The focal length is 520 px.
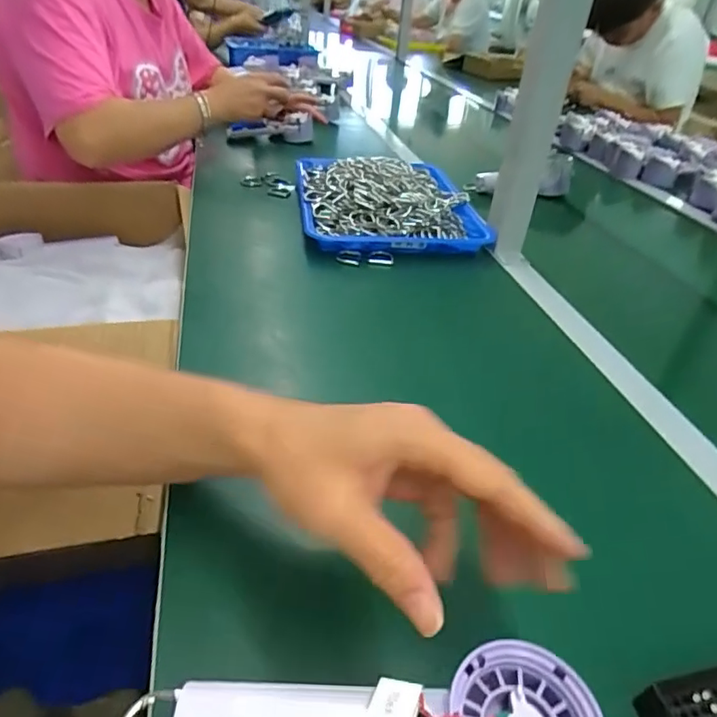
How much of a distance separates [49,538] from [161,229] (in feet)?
1.882

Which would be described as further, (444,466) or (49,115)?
(49,115)

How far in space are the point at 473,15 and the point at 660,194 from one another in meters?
1.801

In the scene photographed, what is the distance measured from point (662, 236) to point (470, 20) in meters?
1.948

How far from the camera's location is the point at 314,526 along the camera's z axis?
0.233m

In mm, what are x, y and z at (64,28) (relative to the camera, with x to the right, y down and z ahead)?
(-420, -471, 742)

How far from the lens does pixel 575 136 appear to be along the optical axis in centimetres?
121.0

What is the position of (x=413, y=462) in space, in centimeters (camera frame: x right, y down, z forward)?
(2.6, 4.9, 24.3)

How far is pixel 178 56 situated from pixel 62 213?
0.422 m

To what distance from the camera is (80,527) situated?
0.451m

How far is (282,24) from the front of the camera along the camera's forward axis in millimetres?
2170

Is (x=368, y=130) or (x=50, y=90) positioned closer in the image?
(x=50, y=90)

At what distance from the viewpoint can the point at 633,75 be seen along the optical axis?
1652 millimetres

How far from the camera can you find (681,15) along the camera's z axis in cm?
137.7

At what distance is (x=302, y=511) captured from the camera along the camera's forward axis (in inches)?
9.19

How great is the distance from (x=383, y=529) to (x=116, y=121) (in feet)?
2.581

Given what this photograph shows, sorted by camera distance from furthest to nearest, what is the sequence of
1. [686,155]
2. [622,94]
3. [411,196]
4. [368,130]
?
[622,94], [368,130], [686,155], [411,196]

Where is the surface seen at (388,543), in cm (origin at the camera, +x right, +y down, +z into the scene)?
(1.3, 8.1, 22.6)

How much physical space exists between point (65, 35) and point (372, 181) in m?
0.487

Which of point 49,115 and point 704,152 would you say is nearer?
point 49,115

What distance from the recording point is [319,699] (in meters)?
0.226

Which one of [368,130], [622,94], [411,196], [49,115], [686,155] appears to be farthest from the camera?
[622,94]

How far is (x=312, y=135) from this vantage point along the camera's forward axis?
115.2 cm
